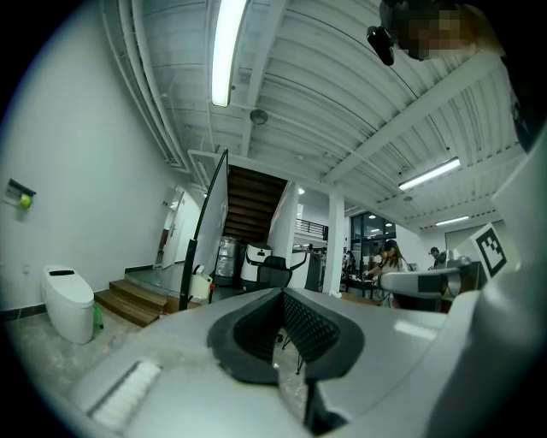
[request] Is it the case that point (373,146) lies farther from the camera than point (190,184)?
[reply] No
[request] Depth-wise, which is further back, point (196,207) or point (211,114)?
[reply] Point (196,207)
[request] Estimate the camera's range to point (179,179). I need it in m.
[reply] 2.82 meters
[request] Tell me how far into the scene point (238,165) sits, measured from the camera. I need it in m.
[reply] 2.25 meters
[request] distance from camera to point (245,160), in m?
[reply] 2.08 meters
[request] Work out how far point (190,184) is from point (179,179). I need it in m.
[reply] 0.41 meters
[request] Tell me the distance between point (196,207) and point (211,114). I need it in m.
[reply] 3.34 meters
